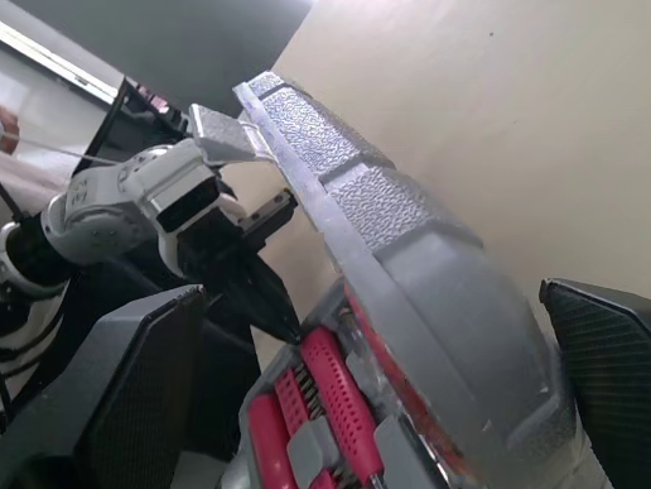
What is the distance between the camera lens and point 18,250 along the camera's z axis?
1.170ft

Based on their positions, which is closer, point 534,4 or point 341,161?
point 341,161

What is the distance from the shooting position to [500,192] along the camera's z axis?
0.237 metres

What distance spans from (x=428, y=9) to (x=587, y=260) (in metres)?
0.291

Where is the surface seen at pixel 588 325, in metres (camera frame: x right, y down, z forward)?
(0.042, 0.013, 0.080)

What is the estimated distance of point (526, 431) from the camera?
0.079m

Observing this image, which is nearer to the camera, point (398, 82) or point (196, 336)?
point (196, 336)

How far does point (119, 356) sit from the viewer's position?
66mm

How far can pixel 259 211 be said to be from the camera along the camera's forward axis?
1.063ft

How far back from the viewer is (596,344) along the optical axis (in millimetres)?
78

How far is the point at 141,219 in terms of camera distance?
0.341m

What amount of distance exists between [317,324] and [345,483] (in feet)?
0.293

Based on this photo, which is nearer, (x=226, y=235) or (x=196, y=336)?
(x=196, y=336)

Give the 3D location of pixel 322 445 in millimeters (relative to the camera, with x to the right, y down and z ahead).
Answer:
(-2, 100, 246)

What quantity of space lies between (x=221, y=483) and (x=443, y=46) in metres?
0.360

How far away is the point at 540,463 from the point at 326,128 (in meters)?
0.086

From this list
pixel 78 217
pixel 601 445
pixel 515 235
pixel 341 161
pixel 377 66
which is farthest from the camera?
pixel 377 66

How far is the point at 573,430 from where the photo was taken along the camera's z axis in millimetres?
85

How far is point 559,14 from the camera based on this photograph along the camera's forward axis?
0.269 metres

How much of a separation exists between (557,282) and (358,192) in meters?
0.041

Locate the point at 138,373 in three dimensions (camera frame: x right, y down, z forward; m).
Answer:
(-0.026, 0.018, 0.067)

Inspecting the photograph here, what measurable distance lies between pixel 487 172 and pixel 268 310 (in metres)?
0.142

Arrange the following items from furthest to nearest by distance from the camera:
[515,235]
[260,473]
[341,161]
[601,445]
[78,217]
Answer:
1. [78,217]
2. [260,473]
3. [515,235]
4. [341,161]
5. [601,445]
